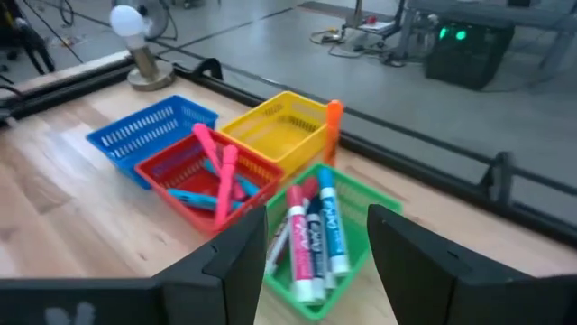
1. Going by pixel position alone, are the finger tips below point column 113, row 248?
no
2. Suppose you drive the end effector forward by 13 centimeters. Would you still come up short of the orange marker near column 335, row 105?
yes
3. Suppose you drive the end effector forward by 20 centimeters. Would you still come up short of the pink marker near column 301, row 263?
no
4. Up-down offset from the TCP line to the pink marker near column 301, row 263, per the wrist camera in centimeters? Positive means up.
-12.1
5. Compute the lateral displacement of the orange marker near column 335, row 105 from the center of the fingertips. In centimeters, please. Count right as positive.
4.2
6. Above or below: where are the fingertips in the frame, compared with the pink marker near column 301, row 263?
above
